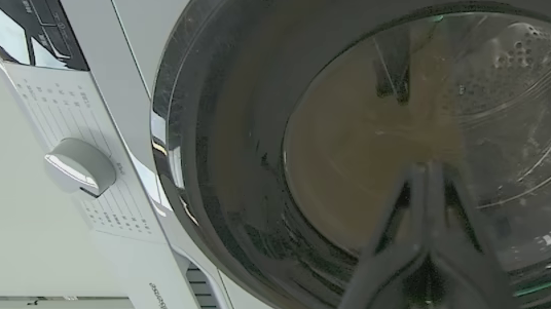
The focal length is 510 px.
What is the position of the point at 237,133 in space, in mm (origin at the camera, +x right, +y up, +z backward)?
(-26, 16, -399)

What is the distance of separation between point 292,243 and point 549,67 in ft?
0.910

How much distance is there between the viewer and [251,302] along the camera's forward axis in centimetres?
57.6

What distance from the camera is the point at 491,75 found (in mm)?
401

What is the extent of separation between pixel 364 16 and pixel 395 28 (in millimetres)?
33

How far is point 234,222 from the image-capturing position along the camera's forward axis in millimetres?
457

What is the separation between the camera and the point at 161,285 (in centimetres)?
60.2

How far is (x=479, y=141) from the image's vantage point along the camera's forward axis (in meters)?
0.445

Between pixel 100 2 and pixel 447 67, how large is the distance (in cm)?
26.2

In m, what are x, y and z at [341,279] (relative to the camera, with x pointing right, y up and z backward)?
(0.063, -0.121, -0.498)

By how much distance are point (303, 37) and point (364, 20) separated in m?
0.041

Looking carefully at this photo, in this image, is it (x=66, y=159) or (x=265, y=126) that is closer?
(x=265, y=126)

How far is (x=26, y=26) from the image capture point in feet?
1.453

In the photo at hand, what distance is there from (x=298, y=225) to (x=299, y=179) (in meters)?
0.049

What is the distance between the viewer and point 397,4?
306 millimetres

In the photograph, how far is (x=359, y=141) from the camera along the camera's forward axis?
1.503 feet

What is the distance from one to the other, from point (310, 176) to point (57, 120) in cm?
22.0

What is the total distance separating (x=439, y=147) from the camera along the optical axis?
0.455 m

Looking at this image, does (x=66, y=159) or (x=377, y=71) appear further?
(x=66, y=159)

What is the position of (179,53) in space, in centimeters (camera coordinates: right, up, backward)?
(-5.9, 6.5, -35.4)
